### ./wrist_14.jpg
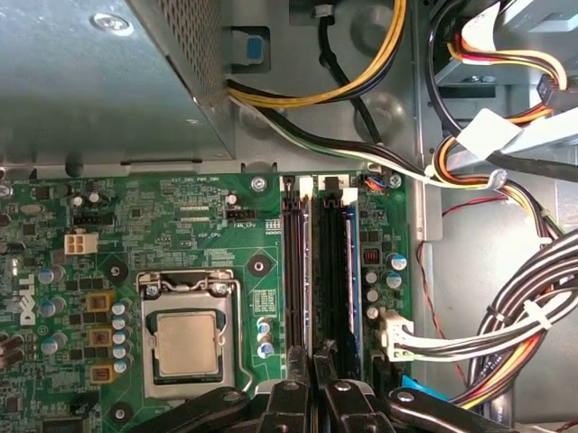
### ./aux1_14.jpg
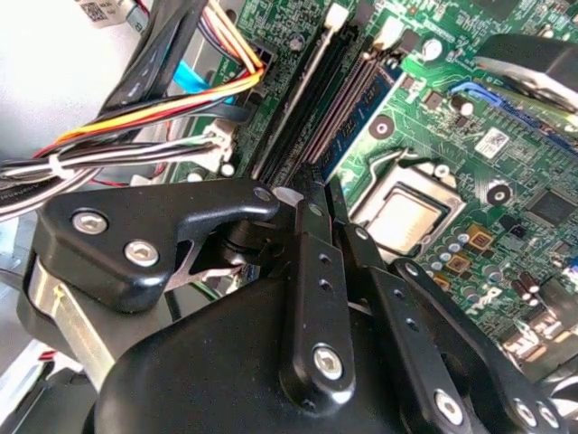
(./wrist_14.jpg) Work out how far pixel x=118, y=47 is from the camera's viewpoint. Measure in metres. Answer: 0.069 m
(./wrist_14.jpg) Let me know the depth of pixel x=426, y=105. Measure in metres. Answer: 0.199 m
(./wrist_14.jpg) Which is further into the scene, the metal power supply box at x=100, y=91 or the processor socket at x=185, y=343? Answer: The processor socket
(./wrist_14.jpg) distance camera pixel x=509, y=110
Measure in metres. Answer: 0.201 m
